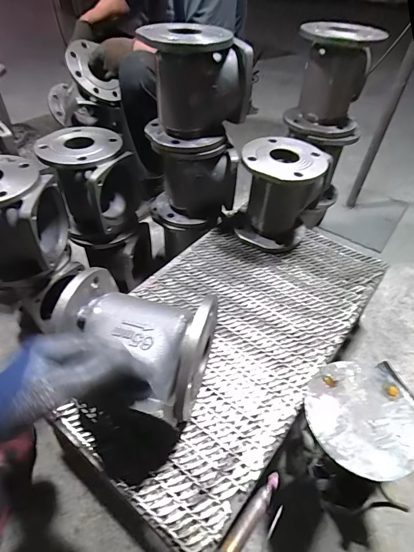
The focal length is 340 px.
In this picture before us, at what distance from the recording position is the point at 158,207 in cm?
89.2

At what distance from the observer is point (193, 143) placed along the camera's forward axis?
0.691 meters

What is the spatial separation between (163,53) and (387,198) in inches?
39.90

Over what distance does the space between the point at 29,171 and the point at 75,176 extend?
9.4 cm

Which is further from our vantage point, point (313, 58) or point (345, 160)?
point (345, 160)

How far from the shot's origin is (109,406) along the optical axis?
0.532 m

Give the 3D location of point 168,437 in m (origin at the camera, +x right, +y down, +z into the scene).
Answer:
(-0.058, 0.242, 0.504)

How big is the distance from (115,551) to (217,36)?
2.893 feet

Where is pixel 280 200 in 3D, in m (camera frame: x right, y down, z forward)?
(0.158, -0.163, 0.726)

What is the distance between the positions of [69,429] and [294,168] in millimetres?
606

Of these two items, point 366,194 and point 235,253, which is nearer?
point 235,253

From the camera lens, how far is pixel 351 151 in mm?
1115

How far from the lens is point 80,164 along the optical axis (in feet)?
2.232

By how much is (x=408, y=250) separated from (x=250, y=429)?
891 millimetres

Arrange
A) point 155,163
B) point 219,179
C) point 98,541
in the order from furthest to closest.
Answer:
point 155,163, point 219,179, point 98,541

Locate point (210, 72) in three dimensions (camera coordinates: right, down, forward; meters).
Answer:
(0.007, -0.376, 0.621)

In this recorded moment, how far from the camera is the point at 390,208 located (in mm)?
1228

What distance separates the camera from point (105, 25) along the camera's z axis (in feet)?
3.240

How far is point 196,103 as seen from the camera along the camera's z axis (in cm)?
65.3

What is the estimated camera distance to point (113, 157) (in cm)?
69.8

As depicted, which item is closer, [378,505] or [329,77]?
[378,505]

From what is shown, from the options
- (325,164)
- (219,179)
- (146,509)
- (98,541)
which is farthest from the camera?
(219,179)

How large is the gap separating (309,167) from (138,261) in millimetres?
516
